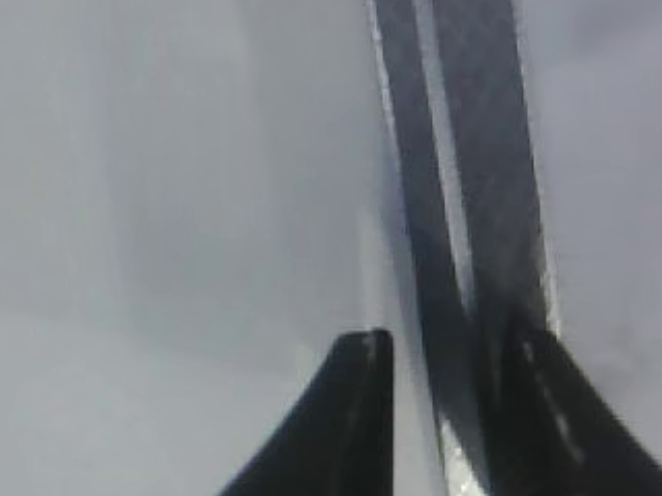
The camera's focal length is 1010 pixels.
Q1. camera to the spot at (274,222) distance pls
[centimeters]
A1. Around 13.3 centimeters.

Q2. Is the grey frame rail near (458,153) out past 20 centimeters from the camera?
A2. No.

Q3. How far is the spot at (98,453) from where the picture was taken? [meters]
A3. Around 0.146 meters.

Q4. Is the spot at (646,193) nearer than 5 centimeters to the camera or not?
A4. No.

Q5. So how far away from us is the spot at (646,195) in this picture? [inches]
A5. Around 4.8 inches.

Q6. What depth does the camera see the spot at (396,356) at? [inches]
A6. Around 5.1 inches.

